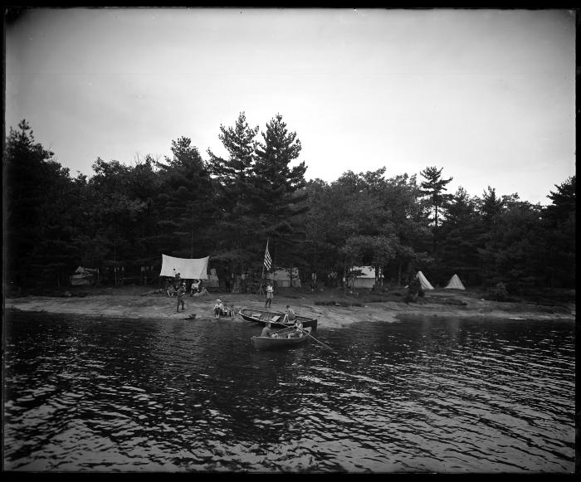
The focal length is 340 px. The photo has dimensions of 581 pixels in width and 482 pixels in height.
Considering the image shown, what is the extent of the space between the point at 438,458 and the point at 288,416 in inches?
203

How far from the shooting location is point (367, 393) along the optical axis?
607 inches

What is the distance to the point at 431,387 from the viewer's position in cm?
1645

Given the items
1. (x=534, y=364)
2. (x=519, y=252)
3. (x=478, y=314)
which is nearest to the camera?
(x=534, y=364)

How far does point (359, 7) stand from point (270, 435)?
39.0ft

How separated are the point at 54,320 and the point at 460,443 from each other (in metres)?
32.0

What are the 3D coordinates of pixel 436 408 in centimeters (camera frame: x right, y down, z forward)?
(600, 687, 1402)

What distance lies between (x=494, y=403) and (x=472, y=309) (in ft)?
111

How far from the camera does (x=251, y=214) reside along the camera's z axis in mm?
45406

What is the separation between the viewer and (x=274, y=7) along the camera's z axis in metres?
3.42

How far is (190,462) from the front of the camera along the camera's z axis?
31.3 feet

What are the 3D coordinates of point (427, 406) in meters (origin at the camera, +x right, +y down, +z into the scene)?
(5.65, 6.87, 14.16)

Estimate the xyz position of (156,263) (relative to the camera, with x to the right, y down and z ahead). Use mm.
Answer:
(-19147, 3201, 48875)

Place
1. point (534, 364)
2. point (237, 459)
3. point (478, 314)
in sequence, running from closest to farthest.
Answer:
1. point (237, 459)
2. point (534, 364)
3. point (478, 314)

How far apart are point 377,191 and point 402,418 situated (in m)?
48.5

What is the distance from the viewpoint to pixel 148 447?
1024 cm

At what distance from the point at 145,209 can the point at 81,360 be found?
35.6 meters

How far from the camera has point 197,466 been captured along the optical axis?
930cm

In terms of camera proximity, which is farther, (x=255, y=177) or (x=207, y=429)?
(x=255, y=177)

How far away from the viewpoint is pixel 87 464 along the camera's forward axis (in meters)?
9.33

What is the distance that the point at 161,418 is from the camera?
12211 millimetres

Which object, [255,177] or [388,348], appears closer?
[388,348]
